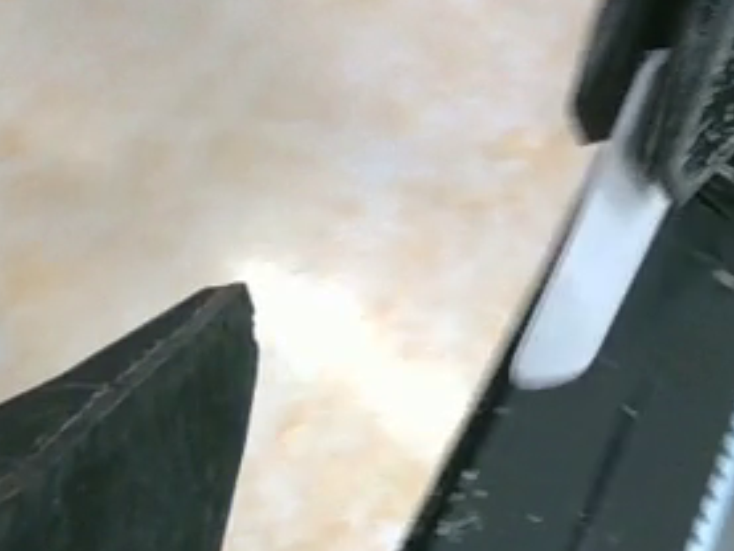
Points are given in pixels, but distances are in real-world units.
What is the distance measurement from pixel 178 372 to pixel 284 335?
335mm

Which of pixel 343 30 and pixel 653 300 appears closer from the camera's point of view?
pixel 343 30

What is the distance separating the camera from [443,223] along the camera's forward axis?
0.498 meters

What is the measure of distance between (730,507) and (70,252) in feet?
1.050

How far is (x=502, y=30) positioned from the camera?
1.731 ft

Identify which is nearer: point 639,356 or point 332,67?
point 332,67

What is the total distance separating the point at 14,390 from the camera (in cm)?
41.5

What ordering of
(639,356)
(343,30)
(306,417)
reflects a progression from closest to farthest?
(306,417) < (343,30) < (639,356)

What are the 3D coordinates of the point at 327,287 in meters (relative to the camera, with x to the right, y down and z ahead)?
(-0.014, 0.004, 0.471)

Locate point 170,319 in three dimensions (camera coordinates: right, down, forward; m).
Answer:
(-0.022, 0.005, 0.138)

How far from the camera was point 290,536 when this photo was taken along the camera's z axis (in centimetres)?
44.8

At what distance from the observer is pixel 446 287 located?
49.4cm

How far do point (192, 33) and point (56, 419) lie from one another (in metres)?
0.376

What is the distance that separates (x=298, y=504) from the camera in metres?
0.452

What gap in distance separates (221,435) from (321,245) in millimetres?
331

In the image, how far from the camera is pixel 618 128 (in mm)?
176

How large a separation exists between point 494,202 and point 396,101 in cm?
6.3

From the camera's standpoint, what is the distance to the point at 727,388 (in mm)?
543

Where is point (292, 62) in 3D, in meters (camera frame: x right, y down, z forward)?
(-0.030, -0.089, 0.480)

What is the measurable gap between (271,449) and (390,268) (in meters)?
0.088

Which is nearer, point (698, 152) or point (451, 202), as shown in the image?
point (698, 152)

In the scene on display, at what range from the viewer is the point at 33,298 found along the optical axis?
0.422 meters

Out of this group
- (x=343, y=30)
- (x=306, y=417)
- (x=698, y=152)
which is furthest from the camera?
(x=343, y=30)
